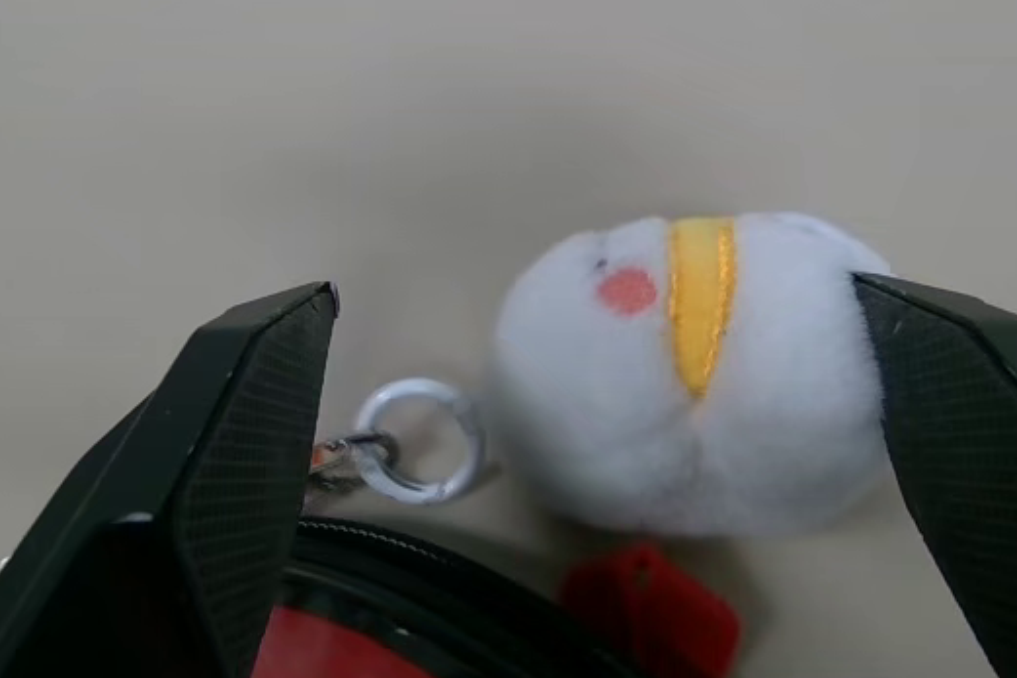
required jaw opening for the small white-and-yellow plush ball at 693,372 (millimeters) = 47
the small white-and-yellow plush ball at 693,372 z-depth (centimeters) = 9.4
